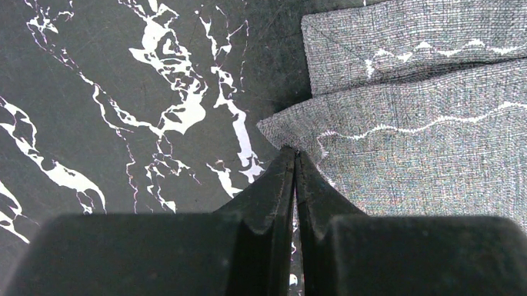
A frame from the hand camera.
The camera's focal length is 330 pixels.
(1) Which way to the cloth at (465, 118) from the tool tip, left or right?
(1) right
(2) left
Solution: 1
